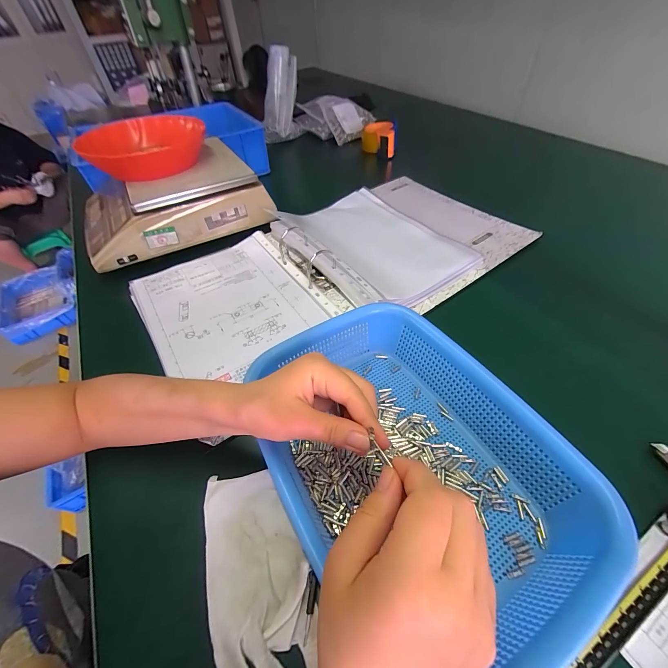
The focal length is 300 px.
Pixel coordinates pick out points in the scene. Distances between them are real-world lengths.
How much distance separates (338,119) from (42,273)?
145.5 centimetres

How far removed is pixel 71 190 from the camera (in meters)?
0.647

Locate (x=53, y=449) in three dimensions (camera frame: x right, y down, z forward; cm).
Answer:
(-24.2, 10.0, 26.2)

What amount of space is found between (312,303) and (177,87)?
0.956 meters

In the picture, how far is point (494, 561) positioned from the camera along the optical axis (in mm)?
249

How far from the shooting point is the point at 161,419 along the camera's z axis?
258mm

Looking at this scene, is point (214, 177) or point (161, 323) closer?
point (161, 323)

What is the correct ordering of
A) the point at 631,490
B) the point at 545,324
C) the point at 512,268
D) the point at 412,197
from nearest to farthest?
the point at 631,490 < the point at 545,324 < the point at 512,268 < the point at 412,197

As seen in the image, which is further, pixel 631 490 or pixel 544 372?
pixel 544 372

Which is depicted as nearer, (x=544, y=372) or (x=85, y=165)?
(x=544, y=372)

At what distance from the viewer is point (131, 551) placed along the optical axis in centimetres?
28.8

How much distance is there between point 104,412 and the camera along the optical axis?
0.869 ft

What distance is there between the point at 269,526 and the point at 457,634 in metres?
0.187

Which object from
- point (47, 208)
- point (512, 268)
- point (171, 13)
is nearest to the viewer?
point (512, 268)

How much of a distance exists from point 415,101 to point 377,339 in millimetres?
1042

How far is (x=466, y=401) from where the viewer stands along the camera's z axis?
12.41 inches

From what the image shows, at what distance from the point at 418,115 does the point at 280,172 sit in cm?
50.0

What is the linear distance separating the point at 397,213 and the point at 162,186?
41.7 centimetres

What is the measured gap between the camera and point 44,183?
121.8cm

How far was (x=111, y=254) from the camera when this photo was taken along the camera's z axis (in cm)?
47.5

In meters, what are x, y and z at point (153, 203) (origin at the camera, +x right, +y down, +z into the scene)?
(-0.274, -0.198, 0.461)

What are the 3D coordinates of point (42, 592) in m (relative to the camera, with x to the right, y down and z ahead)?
(-0.196, 0.174, 0.204)

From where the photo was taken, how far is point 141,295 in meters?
0.461
